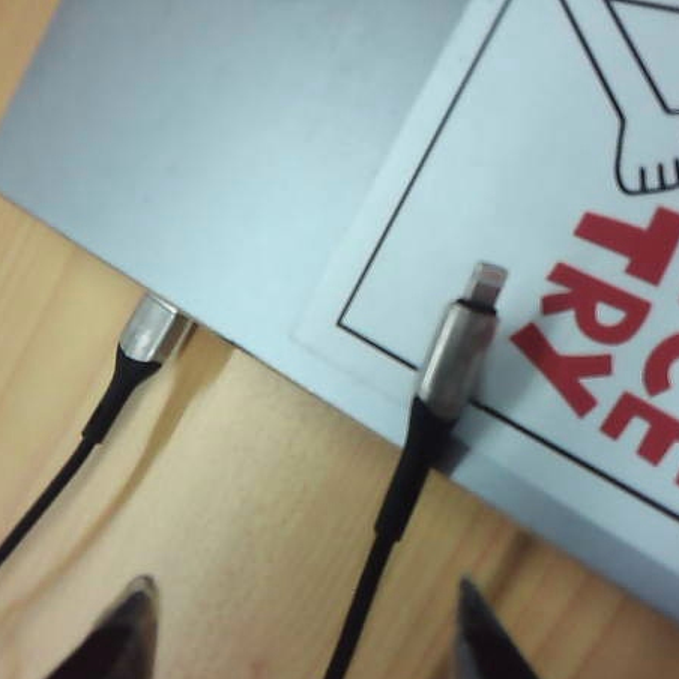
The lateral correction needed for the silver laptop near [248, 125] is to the left.
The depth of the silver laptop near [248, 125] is 6 in.
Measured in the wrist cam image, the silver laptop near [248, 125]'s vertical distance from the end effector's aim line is 2 in up.
